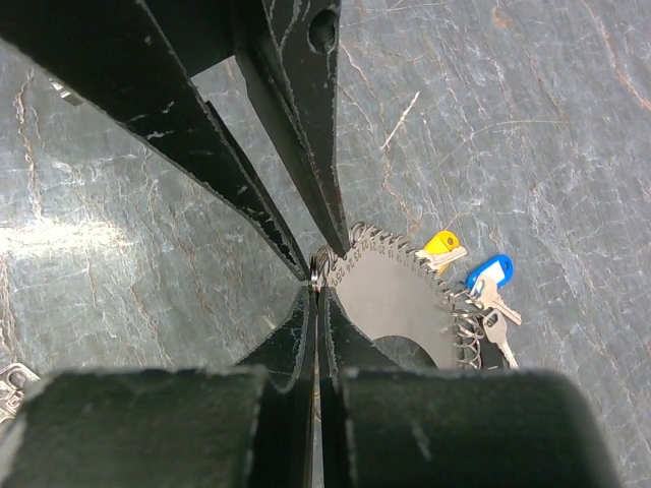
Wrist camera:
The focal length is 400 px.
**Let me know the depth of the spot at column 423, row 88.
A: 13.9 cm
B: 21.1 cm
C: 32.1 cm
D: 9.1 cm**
C

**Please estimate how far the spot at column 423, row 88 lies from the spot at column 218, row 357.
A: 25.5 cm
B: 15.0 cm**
A

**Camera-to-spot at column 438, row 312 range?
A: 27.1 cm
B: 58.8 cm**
A

